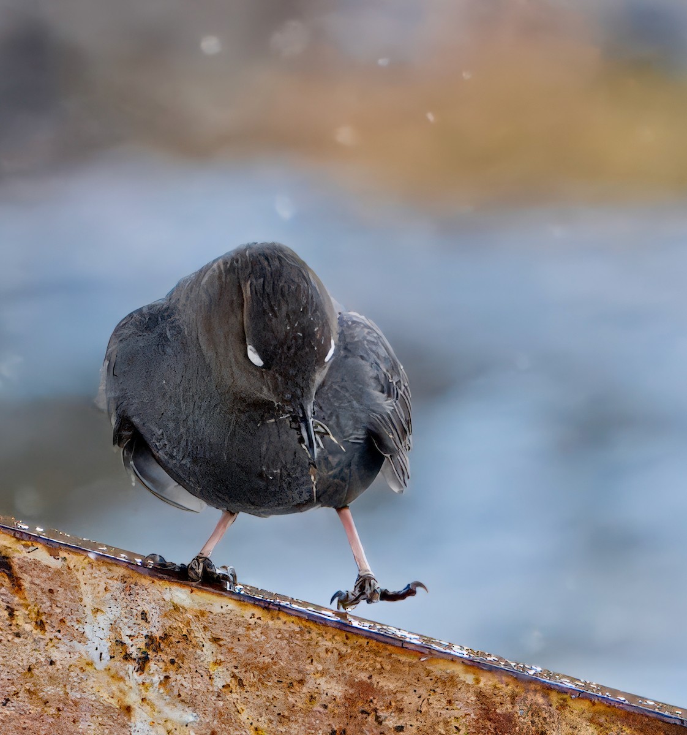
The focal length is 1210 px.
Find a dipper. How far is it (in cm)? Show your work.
Location: (258, 401)
Edges: (138, 310), (423, 587)
Size in pixels = √((423 - 138)² + (587 - 310)²) = 397 px
Actual size ≈ 11.0 cm
Depth = focal length × actual size / size in pixels = 1210 × 11.0 / 397 = 33.5 cm
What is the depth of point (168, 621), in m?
0.256
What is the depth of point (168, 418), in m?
0.335
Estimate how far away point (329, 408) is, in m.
0.342
